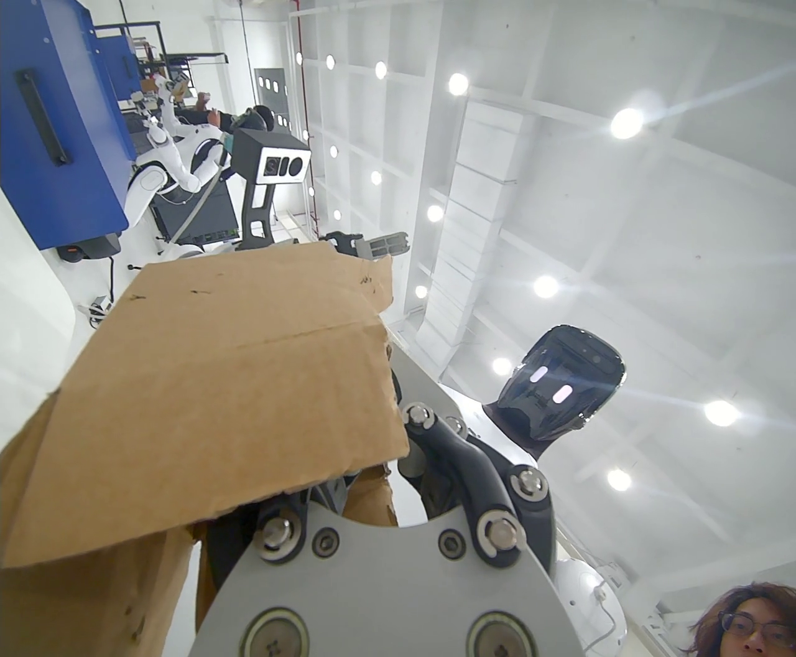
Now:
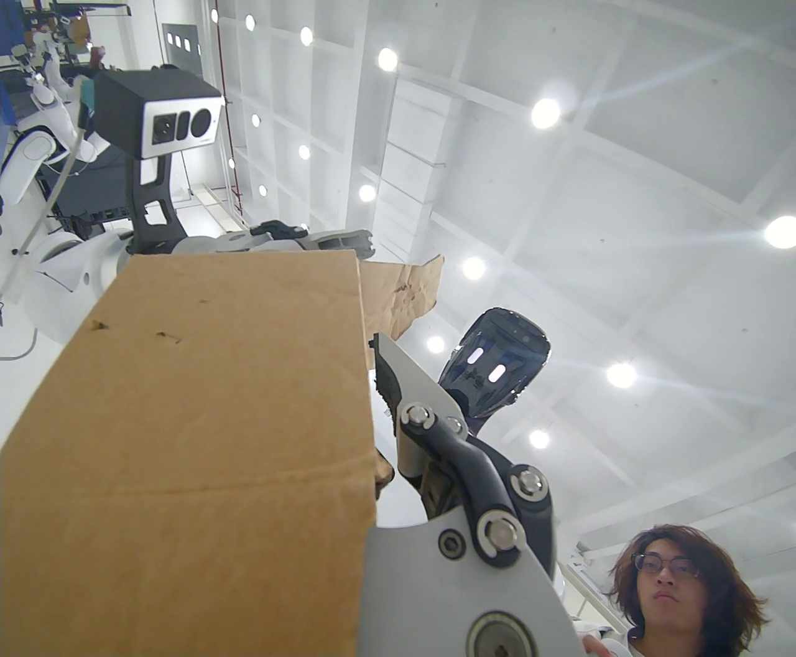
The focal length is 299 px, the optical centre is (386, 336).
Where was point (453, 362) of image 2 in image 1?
[514, 380]
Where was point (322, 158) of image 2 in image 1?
[393, 183]
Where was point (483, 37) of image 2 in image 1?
[556, 52]
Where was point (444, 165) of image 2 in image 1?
[515, 182]
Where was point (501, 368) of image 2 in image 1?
[567, 389]
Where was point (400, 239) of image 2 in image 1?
[467, 258]
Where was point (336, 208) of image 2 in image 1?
[404, 228]
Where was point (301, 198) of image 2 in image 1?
[371, 220]
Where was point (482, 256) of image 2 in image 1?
[555, 273]
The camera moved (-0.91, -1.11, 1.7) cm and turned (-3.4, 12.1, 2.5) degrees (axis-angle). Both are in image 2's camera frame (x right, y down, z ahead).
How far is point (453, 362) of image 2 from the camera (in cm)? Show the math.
In image 1: (514, 380)
Lens distortion: small
Without the rotation = (514, 380) rotated by (3.4, -12.1, -2.5) degrees = (445, 356)
Disparity in x = 445 − 453 = -8 px, too small to triangulate
Depth ≈ 60.3 cm
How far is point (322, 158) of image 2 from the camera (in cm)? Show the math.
In image 1: (393, 183)
Lens distortion: small
Without the rotation = (393, 183) rotated by (3.4, -12.1, -2.5) degrees = (321, 158)
Disparity in x = 321 − 322 = -1 px, too small to triangulate
Depth ≈ 639.0 cm
